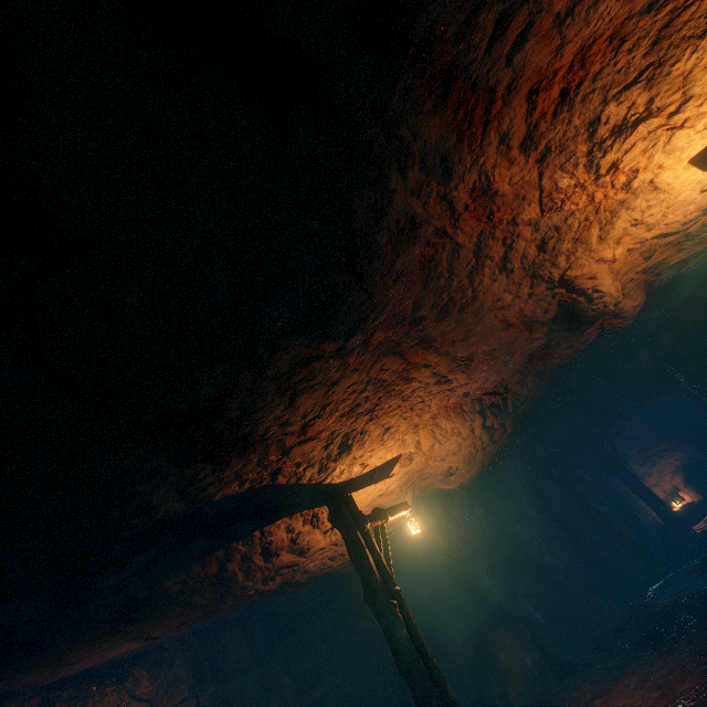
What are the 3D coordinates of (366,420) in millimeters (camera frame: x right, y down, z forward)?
(219, 1154, 6102)

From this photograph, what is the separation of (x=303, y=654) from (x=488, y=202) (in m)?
13.8

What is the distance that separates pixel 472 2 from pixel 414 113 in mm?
791

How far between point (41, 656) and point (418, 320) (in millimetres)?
7925

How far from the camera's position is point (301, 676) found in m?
11.0

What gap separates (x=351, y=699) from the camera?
9.61 meters

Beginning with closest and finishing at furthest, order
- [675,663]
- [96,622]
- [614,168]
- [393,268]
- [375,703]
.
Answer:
[393,268]
[614,168]
[96,622]
[675,663]
[375,703]

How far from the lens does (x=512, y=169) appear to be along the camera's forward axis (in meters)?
4.14

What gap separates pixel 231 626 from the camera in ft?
35.8

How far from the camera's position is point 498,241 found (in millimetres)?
4871

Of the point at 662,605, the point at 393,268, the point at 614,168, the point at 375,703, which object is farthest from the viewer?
the point at 375,703

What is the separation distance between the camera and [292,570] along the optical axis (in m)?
7.74

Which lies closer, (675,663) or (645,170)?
(645,170)

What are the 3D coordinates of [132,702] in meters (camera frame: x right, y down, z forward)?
(-5.59, 8.80, 8.92)

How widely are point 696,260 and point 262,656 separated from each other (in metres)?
15.7

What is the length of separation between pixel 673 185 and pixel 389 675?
40.0 feet

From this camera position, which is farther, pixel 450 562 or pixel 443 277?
pixel 450 562

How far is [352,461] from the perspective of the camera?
20.8ft

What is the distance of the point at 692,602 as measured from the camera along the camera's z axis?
7.65 metres

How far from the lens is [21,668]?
567cm

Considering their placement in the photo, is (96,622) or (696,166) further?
(96,622)

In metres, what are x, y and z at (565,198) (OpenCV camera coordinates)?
(2.80, -2.06, 4.68)

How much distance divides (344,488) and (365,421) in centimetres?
163
